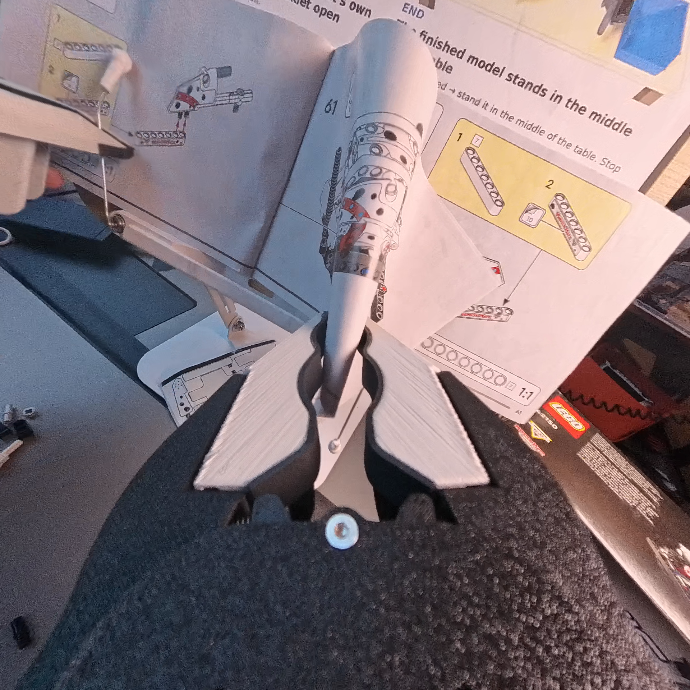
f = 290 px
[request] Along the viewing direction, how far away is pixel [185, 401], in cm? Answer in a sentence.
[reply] Pixel [185, 401] appears at a camera distance of 27.9 cm.
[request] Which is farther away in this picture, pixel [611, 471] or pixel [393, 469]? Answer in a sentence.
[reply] Of the pair pixel [611, 471] and pixel [393, 469], the one farther out is pixel [611, 471].
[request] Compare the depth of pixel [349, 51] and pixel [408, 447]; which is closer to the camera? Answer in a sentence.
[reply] Of pixel [349, 51] and pixel [408, 447], nearest the camera position is pixel [408, 447].
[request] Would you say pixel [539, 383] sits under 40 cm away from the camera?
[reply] Yes
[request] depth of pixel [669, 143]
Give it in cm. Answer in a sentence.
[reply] Seen from the camera, pixel [669, 143] lies at a depth of 12.8 cm.
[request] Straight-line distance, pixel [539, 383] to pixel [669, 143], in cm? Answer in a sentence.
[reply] The vector from pixel [539, 383] to pixel [669, 143] has a length of 12.2 cm.
